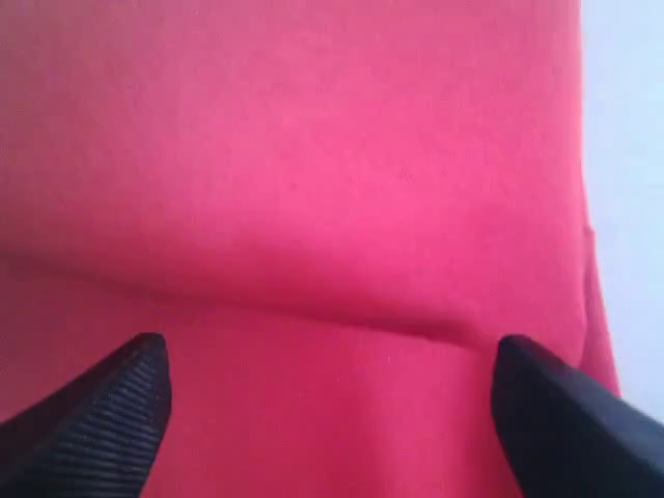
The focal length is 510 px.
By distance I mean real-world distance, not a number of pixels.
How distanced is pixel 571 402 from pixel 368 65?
4.95 inches

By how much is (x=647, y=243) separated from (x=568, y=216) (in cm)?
3.0

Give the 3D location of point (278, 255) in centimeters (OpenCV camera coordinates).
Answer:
(-1.9, 1.0, 19.3)

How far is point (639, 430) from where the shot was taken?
7.8 cm

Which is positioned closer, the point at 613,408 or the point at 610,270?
the point at 613,408

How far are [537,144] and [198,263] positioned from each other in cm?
13.0

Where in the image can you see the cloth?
(311, 156)

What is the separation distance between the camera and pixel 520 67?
0.170 m

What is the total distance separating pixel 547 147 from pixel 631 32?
0.043 m

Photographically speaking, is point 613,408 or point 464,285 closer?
point 613,408

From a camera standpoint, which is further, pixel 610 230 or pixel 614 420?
pixel 610 230

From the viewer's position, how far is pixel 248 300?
0.198m

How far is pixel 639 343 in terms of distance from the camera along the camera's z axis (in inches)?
7.30

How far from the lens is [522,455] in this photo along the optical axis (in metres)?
0.096

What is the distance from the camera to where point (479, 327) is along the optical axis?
0.189 m

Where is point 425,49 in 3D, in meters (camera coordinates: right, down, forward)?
(0.032, -0.060, 0.171)

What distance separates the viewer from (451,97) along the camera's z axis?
174 mm

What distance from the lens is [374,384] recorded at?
0.193m
